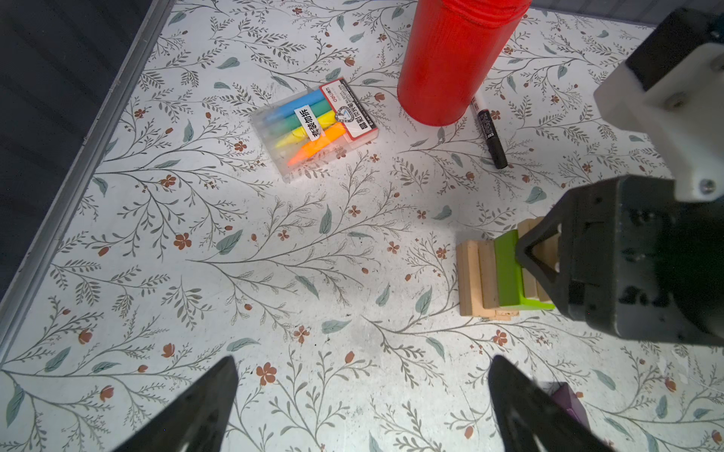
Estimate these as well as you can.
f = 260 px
Prompt: In the wrist view, how should the gripper be shifted to sit in line with the black marker @ x=479, y=102?
Response: Right: 6.7in, up: 2.8in.

Prompt: In the wrist view, how should the gripper be shifted to sit in line with the red pencil cup @ x=461, y=33?
Response: Right: 4.0in, up: 5.3in.

Prompt: What lateral correction lines the TCP up with the lime-green block @ x=514, y=300?
Response: Right: 5.0in.

